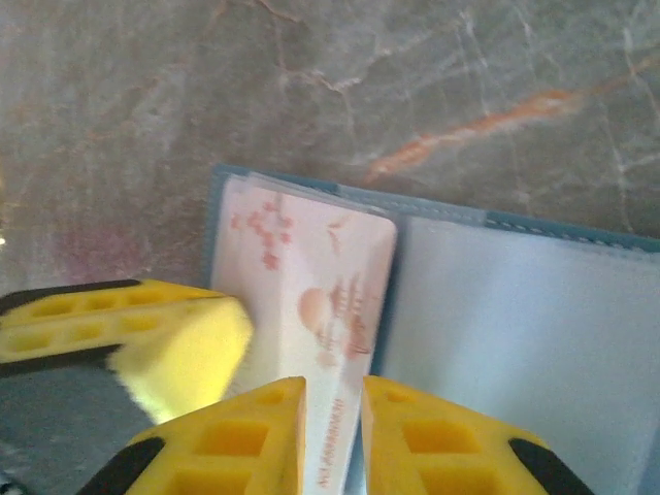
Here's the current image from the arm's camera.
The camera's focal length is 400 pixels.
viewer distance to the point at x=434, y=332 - 101mm.
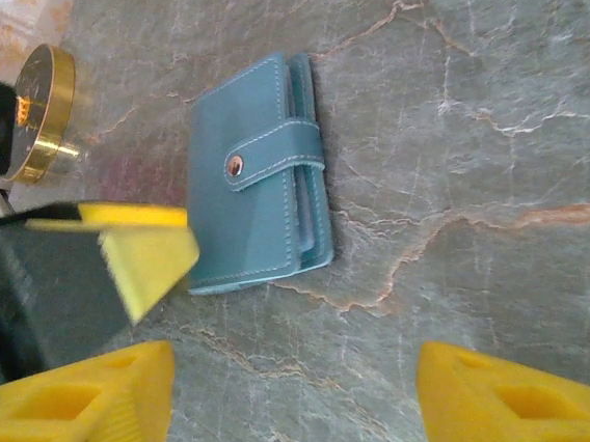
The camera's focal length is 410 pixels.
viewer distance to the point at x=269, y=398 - 178mm.
